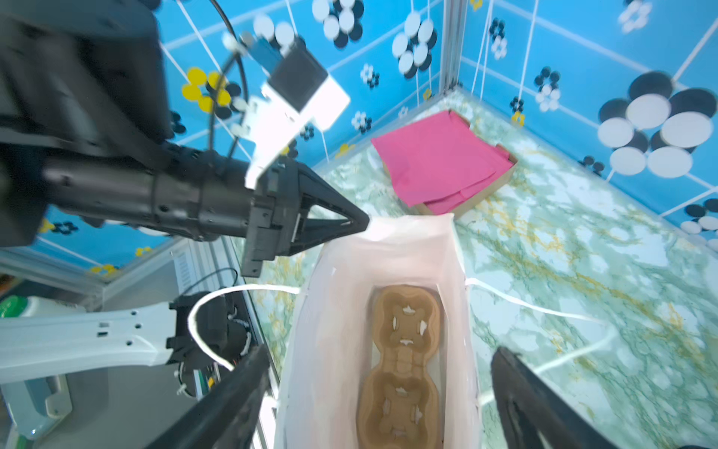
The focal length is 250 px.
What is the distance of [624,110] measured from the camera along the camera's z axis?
45.3 centimetres

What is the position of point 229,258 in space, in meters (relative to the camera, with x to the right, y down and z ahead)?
(-0.334, 0.084, 0.556)

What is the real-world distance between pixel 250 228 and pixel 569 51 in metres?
0.628

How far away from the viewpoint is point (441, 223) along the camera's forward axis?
0.789 feet

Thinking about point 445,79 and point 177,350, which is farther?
point 445,79

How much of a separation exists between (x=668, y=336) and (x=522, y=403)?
509 millimetres

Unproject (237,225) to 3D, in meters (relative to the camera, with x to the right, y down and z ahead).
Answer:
(-0.106, 0.005, 0.186)

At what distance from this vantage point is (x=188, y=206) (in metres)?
0.170

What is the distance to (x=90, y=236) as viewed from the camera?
51.5cm

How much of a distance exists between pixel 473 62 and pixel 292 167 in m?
0.673

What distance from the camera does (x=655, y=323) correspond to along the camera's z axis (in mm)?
385

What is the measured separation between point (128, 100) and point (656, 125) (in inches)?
26.62

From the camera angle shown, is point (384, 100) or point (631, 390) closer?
point (631, 390)

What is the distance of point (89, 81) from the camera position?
11.0 cm

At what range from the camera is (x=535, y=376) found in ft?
0.252

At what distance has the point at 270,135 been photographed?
16.9 centimetres

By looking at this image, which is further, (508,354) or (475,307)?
(475,307)

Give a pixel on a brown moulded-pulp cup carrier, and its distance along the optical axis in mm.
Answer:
(402, 361), 368 mm
